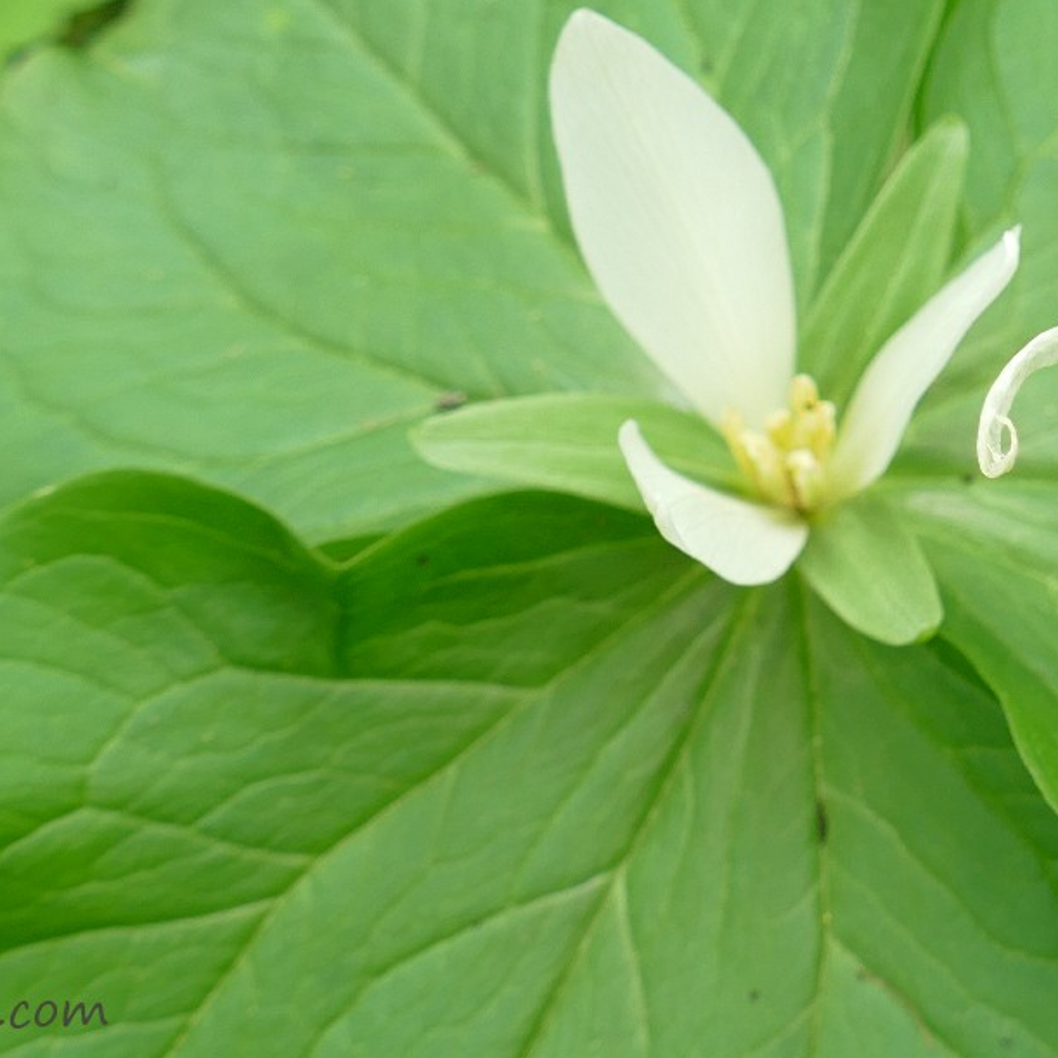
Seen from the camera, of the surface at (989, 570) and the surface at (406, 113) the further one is the surface at (406, 113).
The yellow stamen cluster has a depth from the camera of 22 cm.
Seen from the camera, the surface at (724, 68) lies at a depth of 25 cm.
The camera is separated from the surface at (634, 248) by 21 cm.
